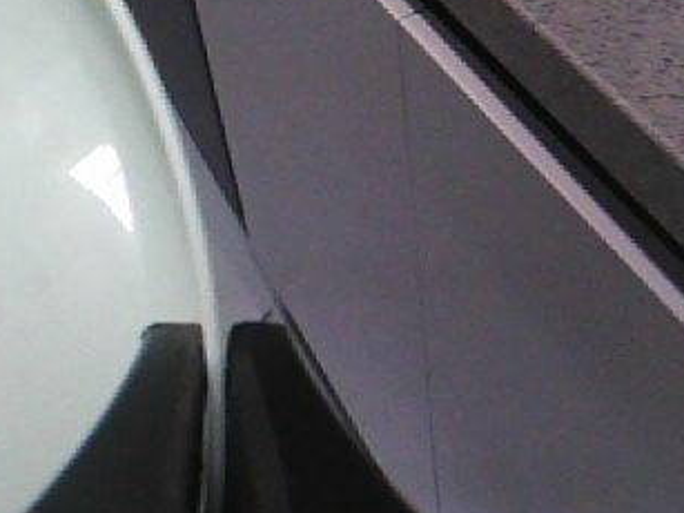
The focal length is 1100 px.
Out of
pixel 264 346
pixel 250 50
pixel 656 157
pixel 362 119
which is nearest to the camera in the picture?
pixel 264 346

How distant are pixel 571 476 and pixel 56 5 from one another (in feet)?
1.755

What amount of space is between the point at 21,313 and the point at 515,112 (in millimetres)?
389

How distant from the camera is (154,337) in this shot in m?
0.111

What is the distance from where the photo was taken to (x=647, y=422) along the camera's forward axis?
0.508m

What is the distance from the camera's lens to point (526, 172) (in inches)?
19.57

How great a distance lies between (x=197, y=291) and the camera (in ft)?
0.449

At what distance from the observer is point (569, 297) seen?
0.523 meters

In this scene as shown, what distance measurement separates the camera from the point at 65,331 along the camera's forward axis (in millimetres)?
145

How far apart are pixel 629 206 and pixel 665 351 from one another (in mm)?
57

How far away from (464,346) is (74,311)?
0.574m

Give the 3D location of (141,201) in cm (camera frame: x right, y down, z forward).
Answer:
(-2.6, -0.7, 14.3)

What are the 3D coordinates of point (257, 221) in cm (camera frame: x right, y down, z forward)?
(-9.3, -3.8, 122.2)

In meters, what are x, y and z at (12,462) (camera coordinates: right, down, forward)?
(-0.043, 0.027, 0.144)

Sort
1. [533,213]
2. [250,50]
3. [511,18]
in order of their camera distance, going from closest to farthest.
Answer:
1. [511,18]
2. [533,213]
3. [250,50]

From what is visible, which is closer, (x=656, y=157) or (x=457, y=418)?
(x=656, y=157)

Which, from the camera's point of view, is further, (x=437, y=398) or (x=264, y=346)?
(x=437, y=398)

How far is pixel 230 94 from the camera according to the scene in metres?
1.073

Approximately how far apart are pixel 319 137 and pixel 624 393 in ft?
1.171

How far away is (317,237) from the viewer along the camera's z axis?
0.960m

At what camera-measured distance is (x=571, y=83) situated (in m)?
0.442

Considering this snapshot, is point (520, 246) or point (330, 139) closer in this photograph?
point (520, 246)

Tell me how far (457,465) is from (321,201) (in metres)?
0.221
